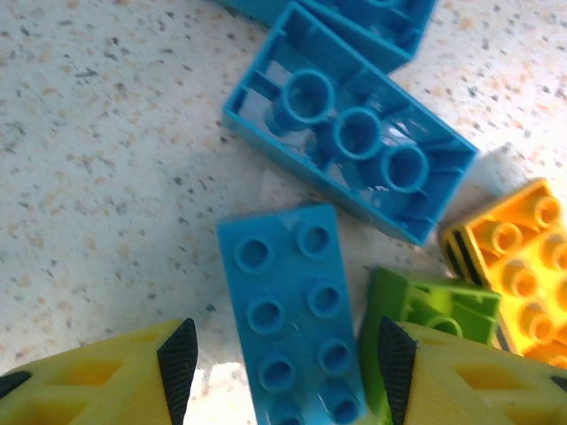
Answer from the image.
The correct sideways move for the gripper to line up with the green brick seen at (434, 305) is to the right.
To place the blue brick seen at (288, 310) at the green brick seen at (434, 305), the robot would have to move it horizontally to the right in the image.
